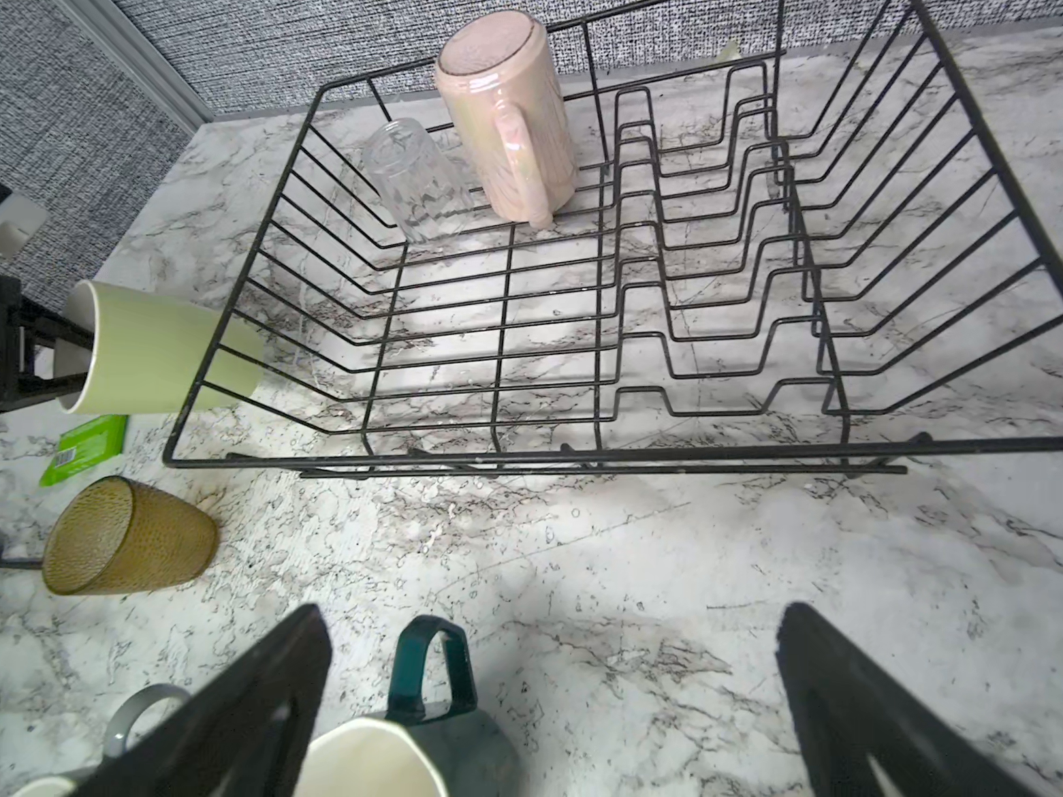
> Planning a pinch grasp on the pink mug at x=494, y=71: how wide is it? No need to be exact.
3 inches
> For my depth test, please say which of the teal mug at x=421, y=750 and the amber tumbler is the farther object.
The amber tumbler
> For my depth test, please say which of the pink mug at x=494, y=71 and the green packet is the farther object.
The green packet
> distance camera the pale green mug at x=153, y=332
No need to be exact.
12 inches
